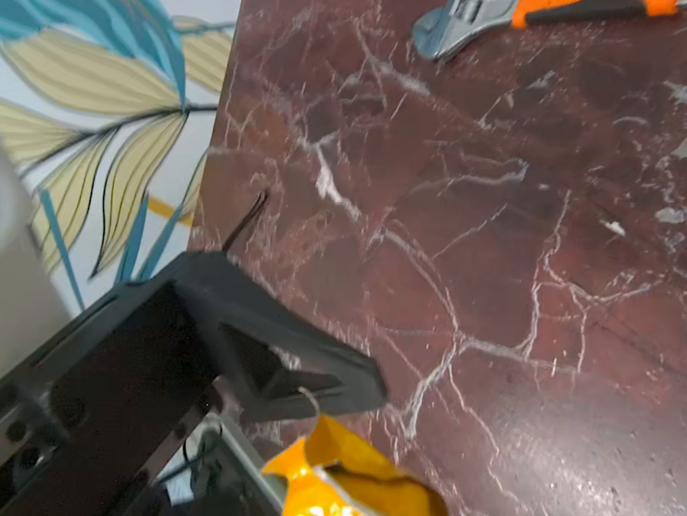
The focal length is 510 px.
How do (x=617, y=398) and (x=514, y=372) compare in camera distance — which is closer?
(x=617, y=398)

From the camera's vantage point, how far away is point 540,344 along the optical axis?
286 millimetres

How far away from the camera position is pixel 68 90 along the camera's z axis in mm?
580

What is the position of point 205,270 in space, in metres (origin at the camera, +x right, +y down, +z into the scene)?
(-0.046, 0.004, 0.185)

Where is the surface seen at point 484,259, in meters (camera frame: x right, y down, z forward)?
(0.091, 0.001, 0.320)

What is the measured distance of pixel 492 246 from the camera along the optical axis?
315mm

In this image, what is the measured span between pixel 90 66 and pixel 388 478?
0.61 meters

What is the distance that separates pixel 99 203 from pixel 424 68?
1.434ft

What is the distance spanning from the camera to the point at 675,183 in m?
0.24

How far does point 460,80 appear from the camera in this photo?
1.127 feet

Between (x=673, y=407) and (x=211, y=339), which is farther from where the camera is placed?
(x=673, y=407)

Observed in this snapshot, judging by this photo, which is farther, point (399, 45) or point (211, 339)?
point (399, 45)

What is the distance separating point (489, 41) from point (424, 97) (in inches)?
2.32

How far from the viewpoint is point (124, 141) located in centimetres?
62.9

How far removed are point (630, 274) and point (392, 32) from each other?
0.814 feet

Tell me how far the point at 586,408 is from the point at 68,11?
587 mm

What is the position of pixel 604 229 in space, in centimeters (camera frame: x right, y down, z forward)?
(14.1, -1.4, 26.2)

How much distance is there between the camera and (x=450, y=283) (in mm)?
338

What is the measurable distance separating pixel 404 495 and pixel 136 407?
11.6 cm

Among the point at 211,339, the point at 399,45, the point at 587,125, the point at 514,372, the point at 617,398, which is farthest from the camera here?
the point at 399,45

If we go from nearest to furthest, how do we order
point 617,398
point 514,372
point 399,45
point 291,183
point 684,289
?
point 684,289, point 617,398, point 514,372, point 399,45, point 291,183

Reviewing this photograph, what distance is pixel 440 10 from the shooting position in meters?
0.35

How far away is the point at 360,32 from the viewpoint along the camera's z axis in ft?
1.40
